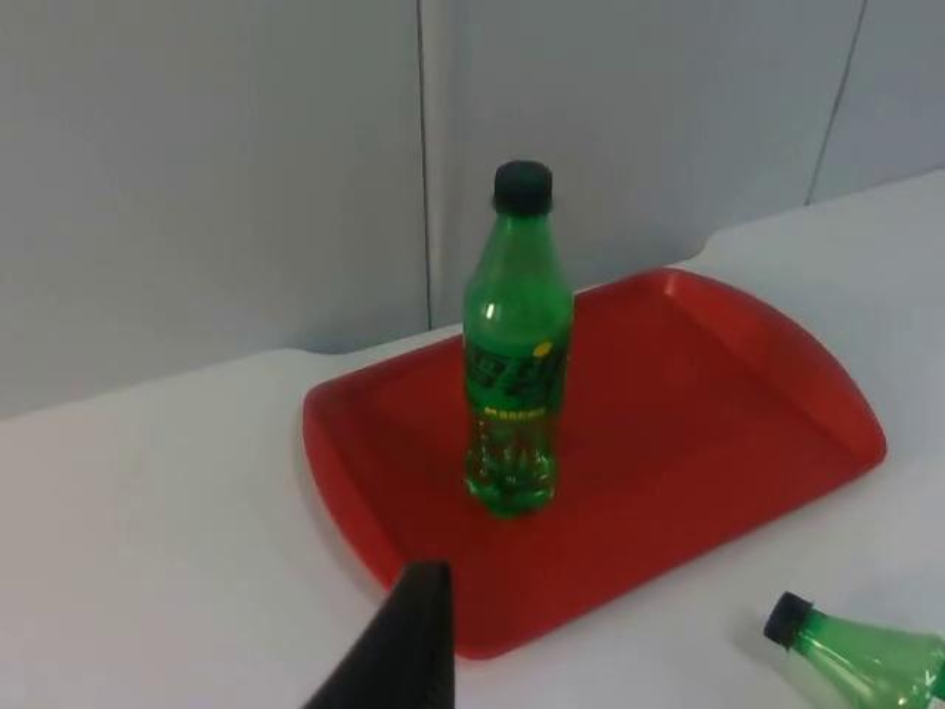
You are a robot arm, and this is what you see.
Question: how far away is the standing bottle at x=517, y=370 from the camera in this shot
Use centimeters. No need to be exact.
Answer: roughly 50 cm

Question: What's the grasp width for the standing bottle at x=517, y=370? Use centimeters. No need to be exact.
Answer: roughly 6 cm

